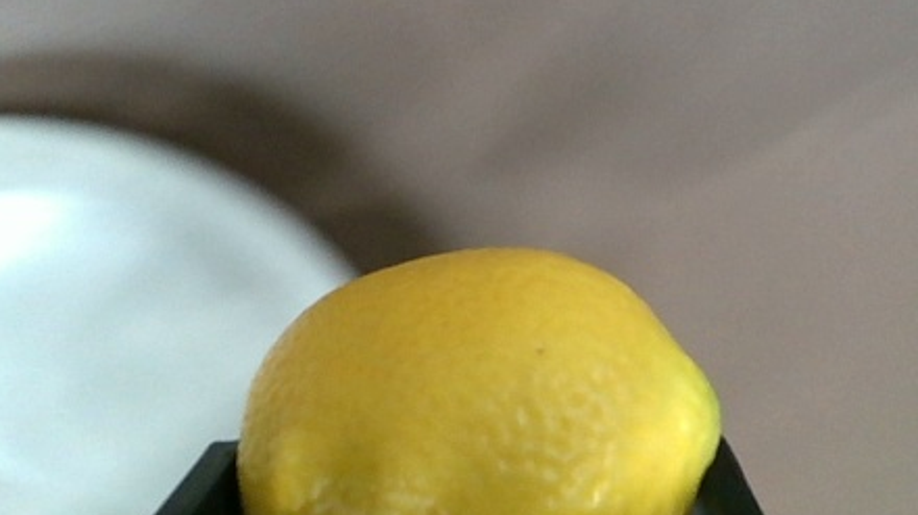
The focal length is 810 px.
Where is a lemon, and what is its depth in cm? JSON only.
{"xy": [478, 440], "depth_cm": 11.4}
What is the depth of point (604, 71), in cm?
21.8
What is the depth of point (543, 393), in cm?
11.8
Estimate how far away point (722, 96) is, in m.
0.22
